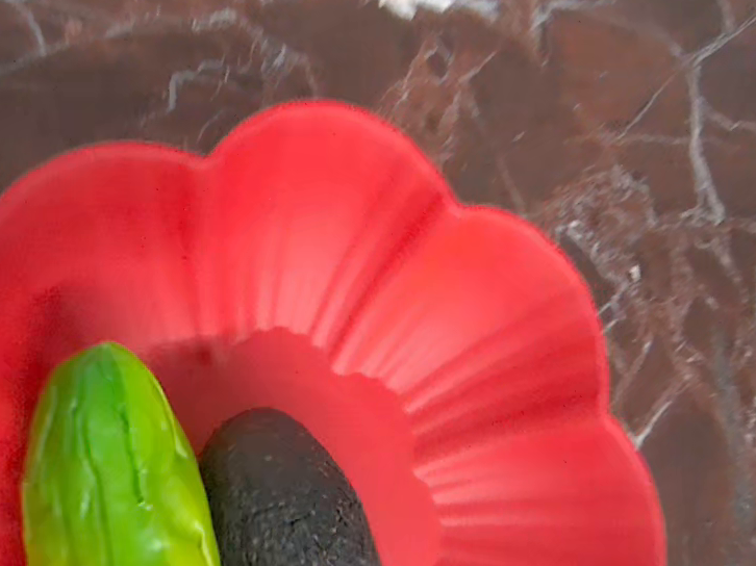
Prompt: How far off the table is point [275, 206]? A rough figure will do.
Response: Approx. 36 mm.

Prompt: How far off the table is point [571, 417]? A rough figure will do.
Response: Approx. 43 mm.

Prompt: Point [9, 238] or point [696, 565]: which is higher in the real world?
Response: Point [9, 238].

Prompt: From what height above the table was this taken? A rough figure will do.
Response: Approx. 238 mm.

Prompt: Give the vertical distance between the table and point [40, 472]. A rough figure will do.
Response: Approx. 37 mm.

